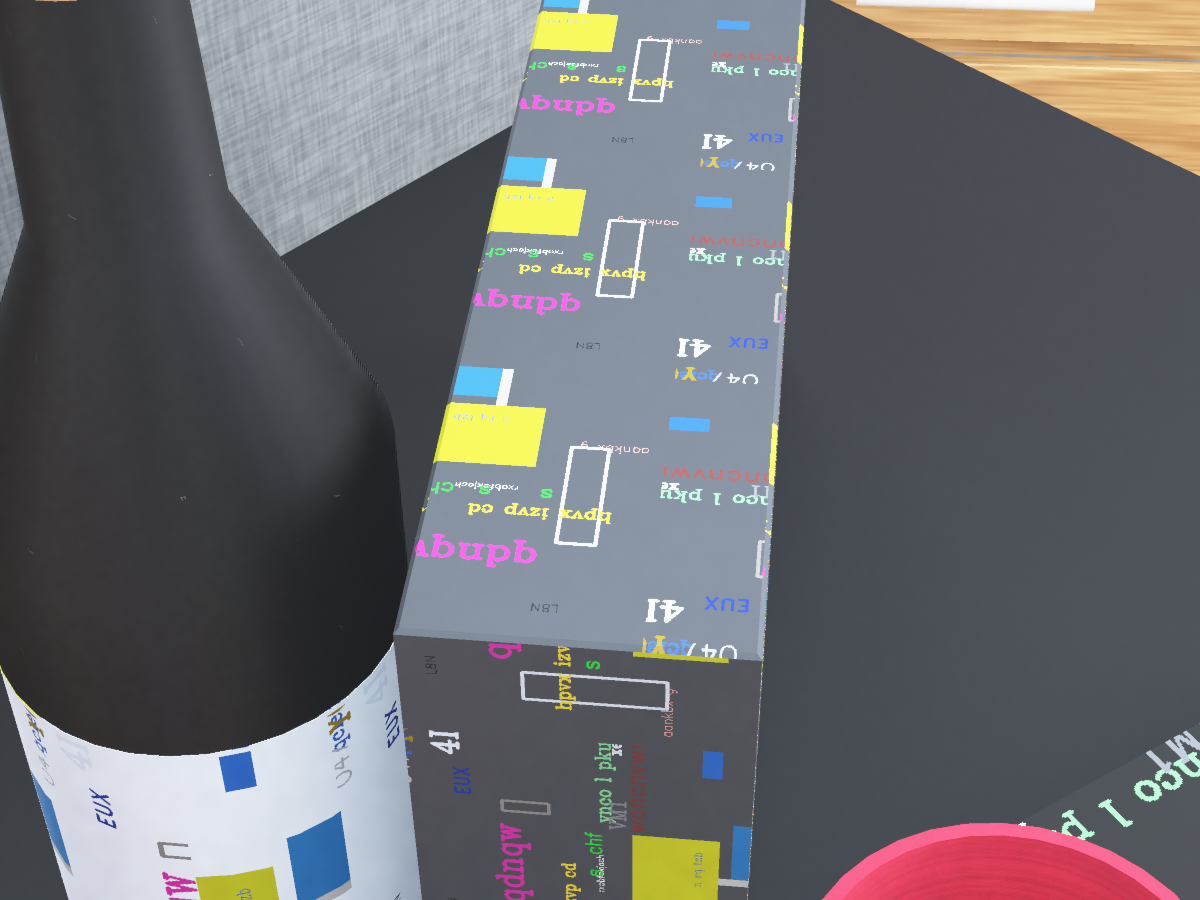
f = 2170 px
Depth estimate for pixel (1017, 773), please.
Roughly 0.556 m

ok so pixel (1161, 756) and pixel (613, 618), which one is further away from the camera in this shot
Pixel (1161, 756)

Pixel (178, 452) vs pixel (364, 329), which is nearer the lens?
Pixel (178, 452)

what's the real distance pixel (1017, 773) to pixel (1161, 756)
Roughly 0.047 m

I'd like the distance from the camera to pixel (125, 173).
Roughly 0.317 m

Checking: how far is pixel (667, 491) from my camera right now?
Roughly 0.346 m

